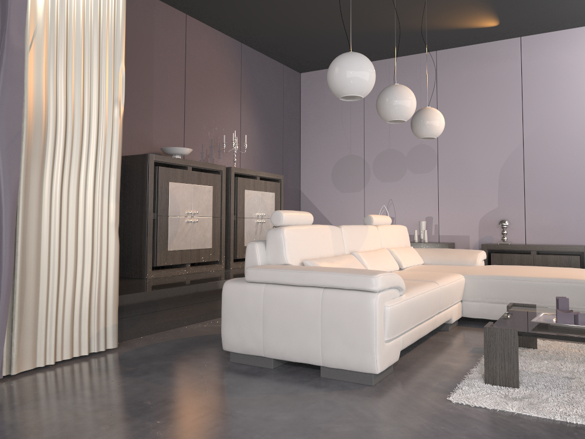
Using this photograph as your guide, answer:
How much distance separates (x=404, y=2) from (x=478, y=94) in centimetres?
179

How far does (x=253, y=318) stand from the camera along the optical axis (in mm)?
2817

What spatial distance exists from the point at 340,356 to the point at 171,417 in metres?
0.86

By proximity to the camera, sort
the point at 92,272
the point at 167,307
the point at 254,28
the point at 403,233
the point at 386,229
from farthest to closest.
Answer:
1. the point at 254,28
2. the point at 403,233
3. the point at 386,229
4. the point at 167,307
5. the point at 92,272

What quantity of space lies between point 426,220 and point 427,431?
4.85 metres

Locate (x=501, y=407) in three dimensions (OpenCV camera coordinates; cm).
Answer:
(86, 78, 219)

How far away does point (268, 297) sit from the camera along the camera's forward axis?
9.11 feet

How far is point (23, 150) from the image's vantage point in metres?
2.64

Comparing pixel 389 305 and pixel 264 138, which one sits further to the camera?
pixel 264 138

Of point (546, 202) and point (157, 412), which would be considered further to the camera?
point (546, 202)

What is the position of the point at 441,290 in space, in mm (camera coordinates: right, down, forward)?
(975, 458, 3408)

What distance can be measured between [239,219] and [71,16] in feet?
9.77

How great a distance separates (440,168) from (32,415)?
5.47 metres

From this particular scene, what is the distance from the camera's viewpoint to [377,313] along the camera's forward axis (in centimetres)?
249

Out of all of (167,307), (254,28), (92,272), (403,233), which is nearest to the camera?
(92,272)

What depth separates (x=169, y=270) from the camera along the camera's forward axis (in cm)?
468

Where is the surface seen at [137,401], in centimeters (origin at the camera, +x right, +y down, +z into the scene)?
(-67, 79, 228)

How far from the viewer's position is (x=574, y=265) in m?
5.40

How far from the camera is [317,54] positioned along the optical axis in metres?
6.69

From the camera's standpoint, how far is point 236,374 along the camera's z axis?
8.82 ft

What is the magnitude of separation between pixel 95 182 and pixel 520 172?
488 centimetres

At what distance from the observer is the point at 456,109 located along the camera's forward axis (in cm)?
642

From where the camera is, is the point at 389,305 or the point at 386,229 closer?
the point at 389,305
